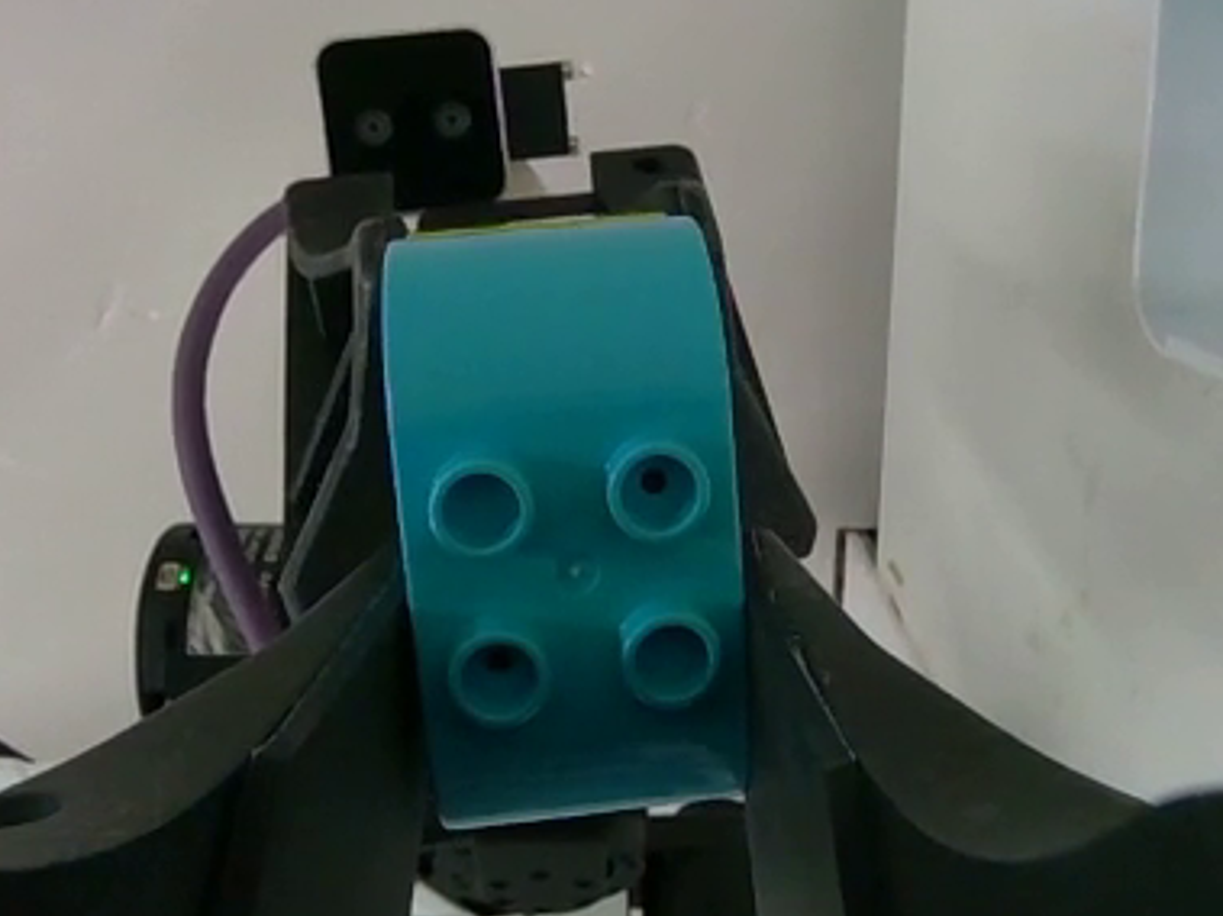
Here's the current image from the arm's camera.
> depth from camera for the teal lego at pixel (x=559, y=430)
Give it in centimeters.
~11.7 centimeters.
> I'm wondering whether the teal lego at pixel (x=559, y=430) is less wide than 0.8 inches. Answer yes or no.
No.
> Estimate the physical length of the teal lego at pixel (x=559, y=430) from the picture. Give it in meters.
~0.057 meters.
